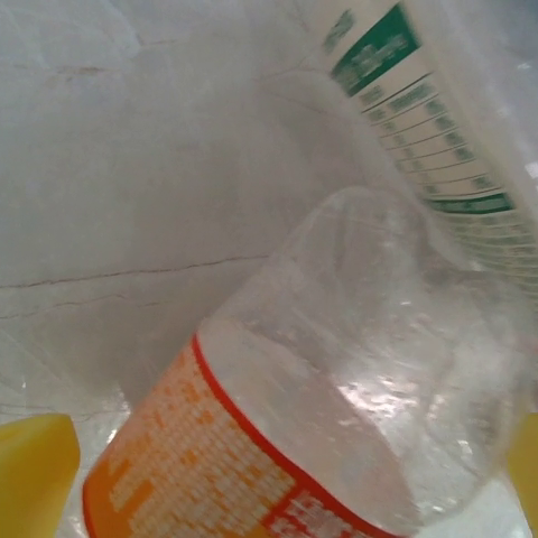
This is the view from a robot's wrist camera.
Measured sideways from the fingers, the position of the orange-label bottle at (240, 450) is 0.3 in to the left.
